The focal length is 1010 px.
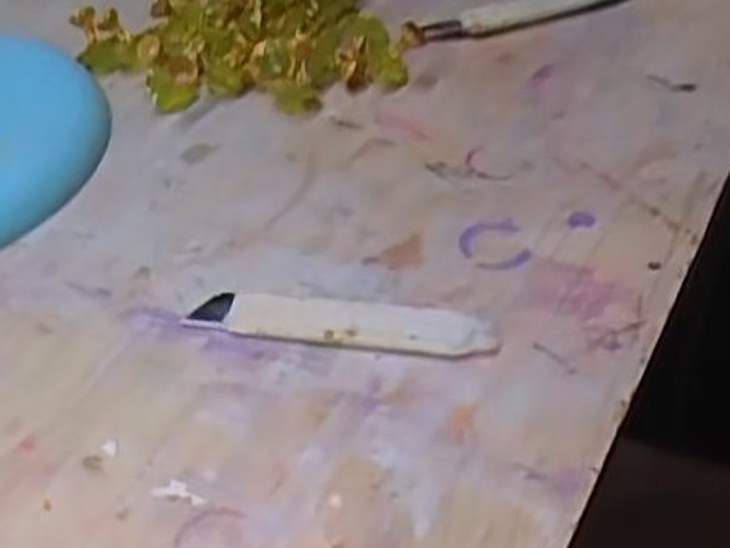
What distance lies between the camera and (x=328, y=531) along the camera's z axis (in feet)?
0.929

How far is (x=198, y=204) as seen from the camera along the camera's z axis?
399 mm

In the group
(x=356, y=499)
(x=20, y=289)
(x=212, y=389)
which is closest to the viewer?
(x=356, y=499)

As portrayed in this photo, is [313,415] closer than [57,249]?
Yes

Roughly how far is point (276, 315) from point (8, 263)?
11.3 cm

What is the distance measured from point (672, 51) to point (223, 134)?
0.672 feet

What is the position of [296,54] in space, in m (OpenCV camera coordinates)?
(-0.030, -0.096, 0.442)

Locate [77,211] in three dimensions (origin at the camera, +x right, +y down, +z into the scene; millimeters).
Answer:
(-116, -25, 398)

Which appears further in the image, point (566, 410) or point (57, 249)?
point (57, 249)

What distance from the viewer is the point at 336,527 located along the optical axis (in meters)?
0.284

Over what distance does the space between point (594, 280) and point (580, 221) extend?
3.0 cm

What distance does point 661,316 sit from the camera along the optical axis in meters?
0.344

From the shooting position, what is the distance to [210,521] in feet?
0.948

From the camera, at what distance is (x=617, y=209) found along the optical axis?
38.8 centimetres

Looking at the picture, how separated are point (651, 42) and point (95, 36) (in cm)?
26.0

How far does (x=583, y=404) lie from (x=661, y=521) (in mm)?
158

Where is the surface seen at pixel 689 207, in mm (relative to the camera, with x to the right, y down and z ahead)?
(119, -24, 389)

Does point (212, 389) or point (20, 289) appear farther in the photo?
point (20, 289)

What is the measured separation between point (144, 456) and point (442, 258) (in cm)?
13.0

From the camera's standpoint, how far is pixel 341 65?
463mm

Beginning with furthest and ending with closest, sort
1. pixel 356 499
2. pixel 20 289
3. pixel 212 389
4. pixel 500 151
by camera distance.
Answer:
pixel 500 151 → pixel 20 289 → pixel 212 389 → pixel 356 499

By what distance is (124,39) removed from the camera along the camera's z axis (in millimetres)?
477

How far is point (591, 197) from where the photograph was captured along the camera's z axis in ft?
1.285
